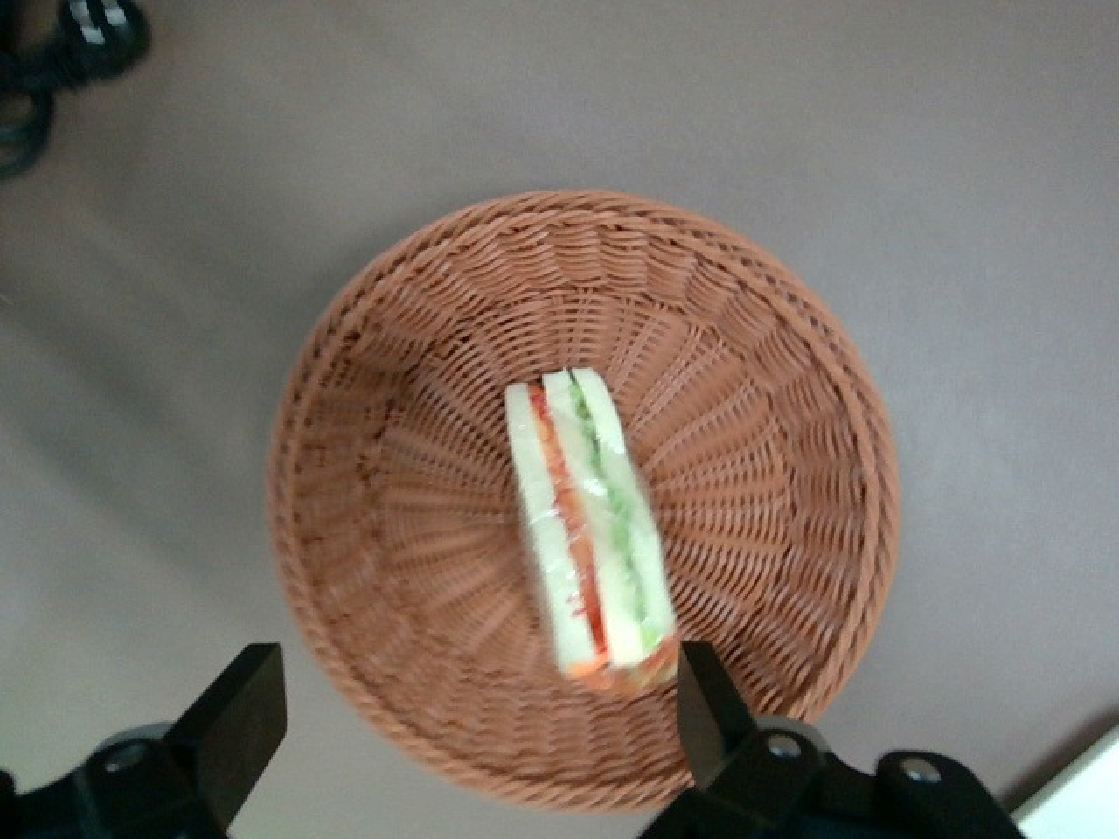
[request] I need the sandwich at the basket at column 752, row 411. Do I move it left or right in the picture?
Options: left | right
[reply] right
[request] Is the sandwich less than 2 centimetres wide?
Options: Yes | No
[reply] No
